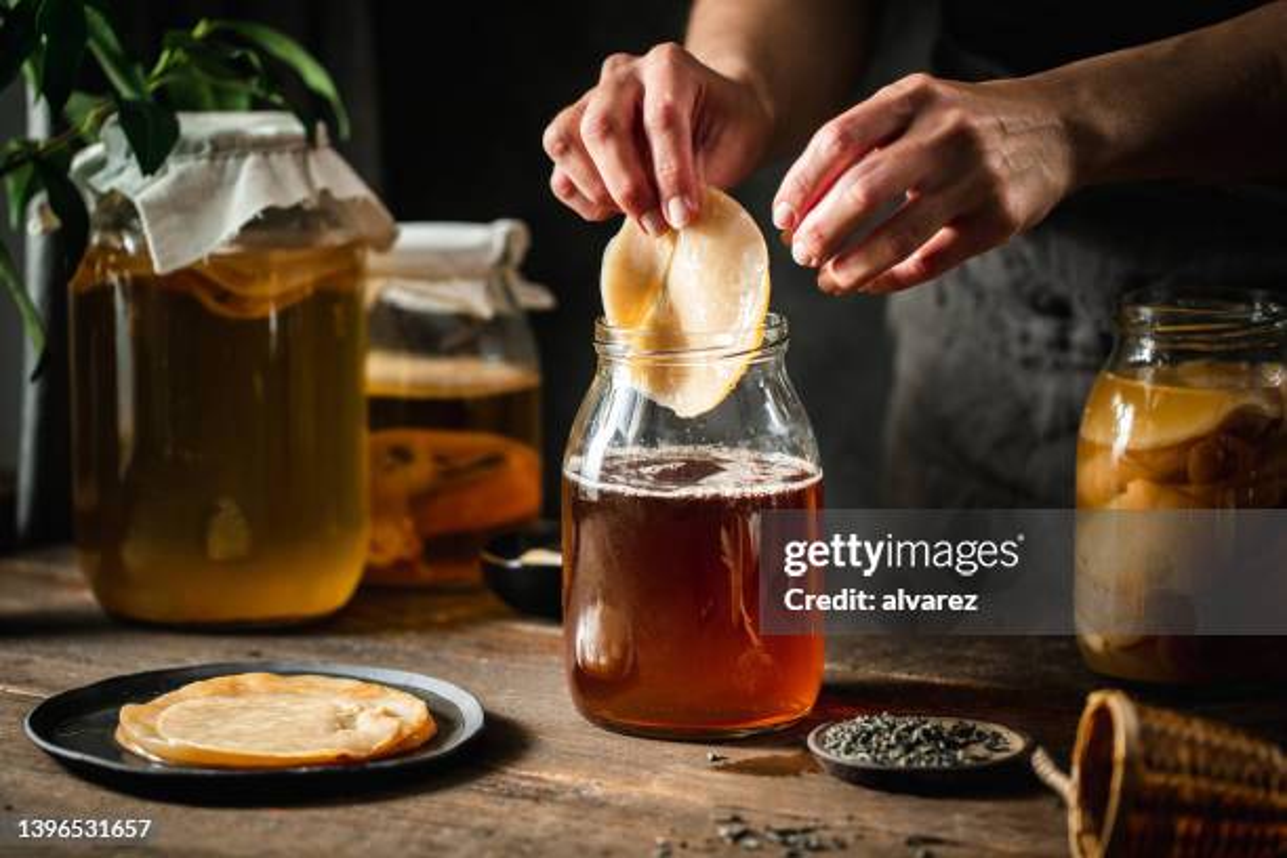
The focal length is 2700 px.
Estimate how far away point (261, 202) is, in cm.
124.1
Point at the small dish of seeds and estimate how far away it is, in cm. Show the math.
Pixel: (917, 751)
Edge pixels: (810, 749), (1031, 751)
Apparent size = √((1031 − 810)² + (751 − 749)²) = 221 px
Actual size ≈ 8.7 cm
Depth = focal length × actual size / apparent size = 2700 × 8.7 / 221 = 106.3 cm
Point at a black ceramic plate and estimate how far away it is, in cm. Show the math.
Pixel: (110, 762)
Edge pixels: (26, 728), (480, 720)
Apparent size = √((480 − 26)² + (728 − 720)²) = 454 px
Actual size ≈ 18.7 cm
Depth = focal length × actual size / apparent size = 2700 × 18.7 / 454 = 111.2 cm
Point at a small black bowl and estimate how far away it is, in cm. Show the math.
Pixel: (524, 570)
Edge pixels: (512, 530), (549, 619)
Apparent size = √((549 − 512)² + (619 − 530)²) = 96 px
Actual size ≈ 4.6 cm
Depth = focal length × actual size / apparent size = 2700 × 4.6 / 96 = 129.4 cm
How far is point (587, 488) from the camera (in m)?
1.102
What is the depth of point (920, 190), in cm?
107.2
